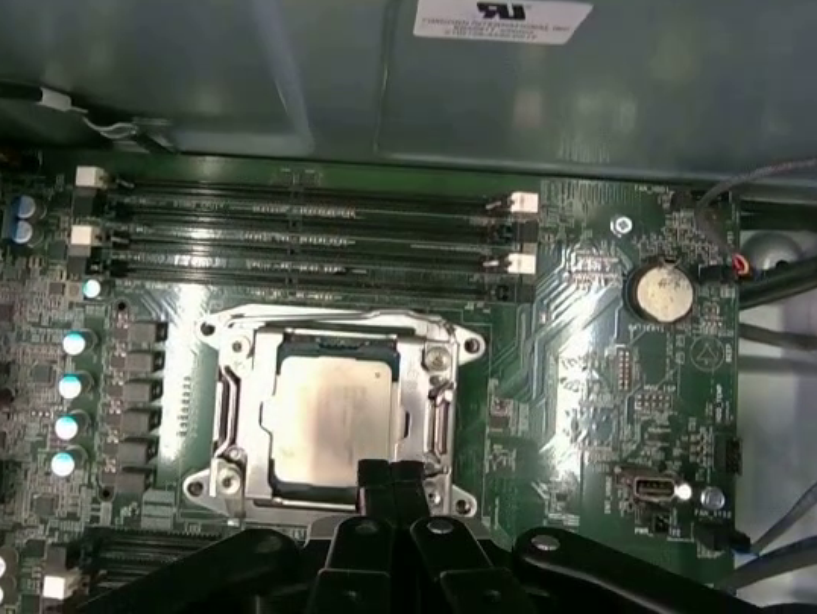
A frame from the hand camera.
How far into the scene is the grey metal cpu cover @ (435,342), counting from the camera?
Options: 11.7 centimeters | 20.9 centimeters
20.9 centimeters
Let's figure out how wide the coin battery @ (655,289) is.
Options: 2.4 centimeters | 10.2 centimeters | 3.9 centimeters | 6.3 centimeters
2.4 centimeters
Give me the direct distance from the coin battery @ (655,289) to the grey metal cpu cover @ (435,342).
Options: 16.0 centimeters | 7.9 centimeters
7.9 centimeters
